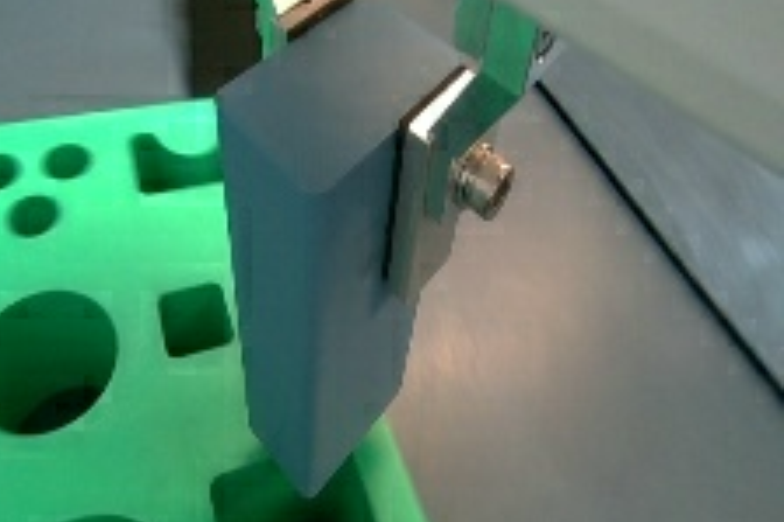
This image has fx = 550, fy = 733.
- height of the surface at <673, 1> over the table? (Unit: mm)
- about 197 millimeters
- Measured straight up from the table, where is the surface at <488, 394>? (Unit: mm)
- about 0 millimeters
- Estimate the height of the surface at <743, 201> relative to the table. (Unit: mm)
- about 37 millimeters
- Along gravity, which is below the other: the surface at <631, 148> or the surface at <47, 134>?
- the surface at <631, 148>
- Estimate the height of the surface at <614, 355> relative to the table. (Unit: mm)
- about 0 millimeters
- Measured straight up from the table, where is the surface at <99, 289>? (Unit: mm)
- about 49 millimeters
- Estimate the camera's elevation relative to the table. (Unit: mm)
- about 220 millimeters
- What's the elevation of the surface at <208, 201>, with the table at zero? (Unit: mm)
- about 49 millimeters
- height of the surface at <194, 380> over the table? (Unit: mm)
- about 49 millimeters
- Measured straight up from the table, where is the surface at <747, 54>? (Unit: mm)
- about 197 millimeters
